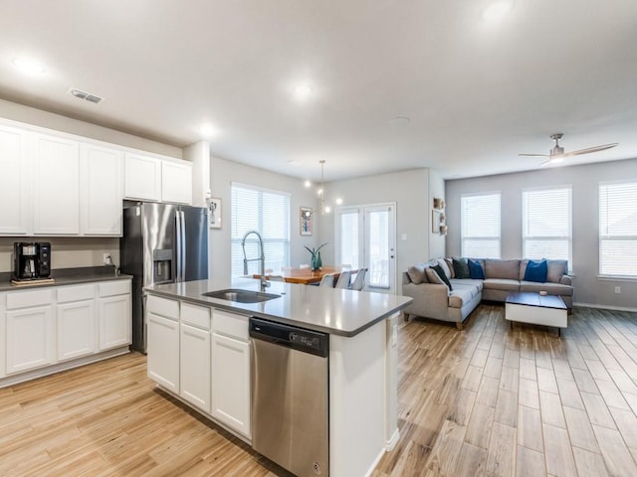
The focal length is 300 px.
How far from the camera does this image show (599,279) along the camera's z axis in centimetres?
559

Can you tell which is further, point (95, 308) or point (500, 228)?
point (500, 228)

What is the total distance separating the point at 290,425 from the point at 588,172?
7082 mm

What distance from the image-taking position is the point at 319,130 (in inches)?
153

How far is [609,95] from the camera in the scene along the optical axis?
9.66 feet

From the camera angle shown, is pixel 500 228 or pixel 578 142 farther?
pixel 500 228

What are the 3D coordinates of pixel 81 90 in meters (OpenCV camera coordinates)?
(-2.23, -1.39, 2.80)

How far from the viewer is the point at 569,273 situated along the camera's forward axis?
18.6 ft

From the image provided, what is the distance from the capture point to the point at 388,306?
1.88 m

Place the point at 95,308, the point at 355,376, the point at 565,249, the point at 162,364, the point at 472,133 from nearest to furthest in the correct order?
the point at 355,376 → the point at 162,364 → the point at 95,308 → the point at 472,133 → the point at 565,249

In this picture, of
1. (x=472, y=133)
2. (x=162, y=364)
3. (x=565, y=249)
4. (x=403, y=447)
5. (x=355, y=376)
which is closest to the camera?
(x=355, y=376)

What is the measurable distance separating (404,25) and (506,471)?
2805 millimetres

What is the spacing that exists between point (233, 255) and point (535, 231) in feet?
20.1

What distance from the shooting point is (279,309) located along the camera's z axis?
183 centimetres

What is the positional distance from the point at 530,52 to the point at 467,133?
1.83 meters

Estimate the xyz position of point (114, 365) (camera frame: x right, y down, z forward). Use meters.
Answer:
(-2.20, 1.37, 3.22)

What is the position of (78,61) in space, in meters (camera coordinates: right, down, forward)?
(-1.90, -1.40, 2.35)

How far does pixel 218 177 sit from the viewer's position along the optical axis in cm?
512

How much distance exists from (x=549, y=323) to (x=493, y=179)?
3.73 m

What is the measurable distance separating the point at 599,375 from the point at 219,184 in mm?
5471

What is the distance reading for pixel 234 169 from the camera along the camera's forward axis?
5.41 meters

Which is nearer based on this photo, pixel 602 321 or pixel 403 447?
pixel 403 447

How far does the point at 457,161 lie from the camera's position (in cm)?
546
